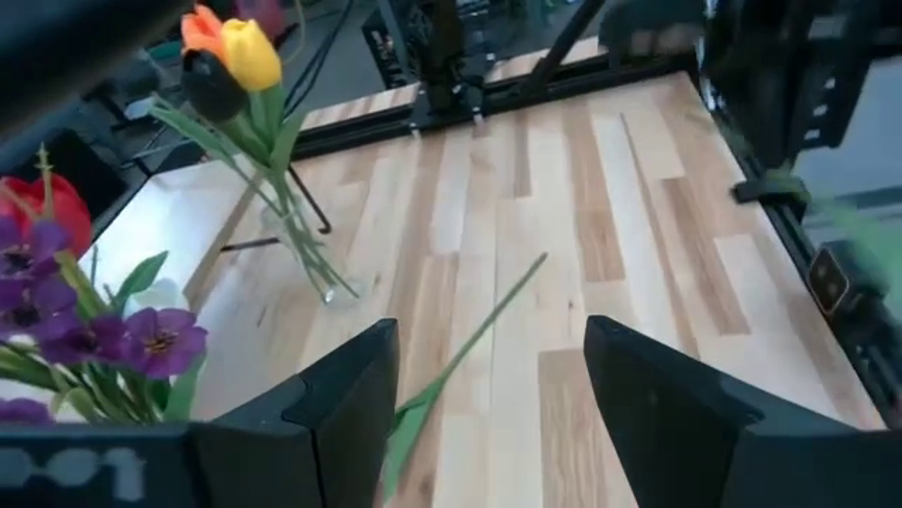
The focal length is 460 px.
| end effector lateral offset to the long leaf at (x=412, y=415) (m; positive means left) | +0.05 |
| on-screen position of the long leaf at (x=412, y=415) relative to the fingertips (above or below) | below |
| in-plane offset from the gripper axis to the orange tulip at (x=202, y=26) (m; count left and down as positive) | (+0.19, -0.10) |
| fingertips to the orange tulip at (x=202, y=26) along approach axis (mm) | 252 |
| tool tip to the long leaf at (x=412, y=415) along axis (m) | 0.25 |
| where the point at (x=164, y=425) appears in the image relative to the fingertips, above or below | below |
